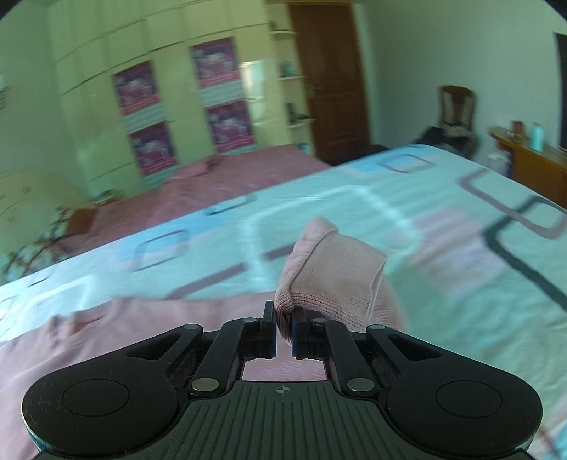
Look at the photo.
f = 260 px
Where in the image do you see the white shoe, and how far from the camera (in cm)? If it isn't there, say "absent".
absent
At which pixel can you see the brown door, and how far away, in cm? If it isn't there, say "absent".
(330, 81), 261 centimeters
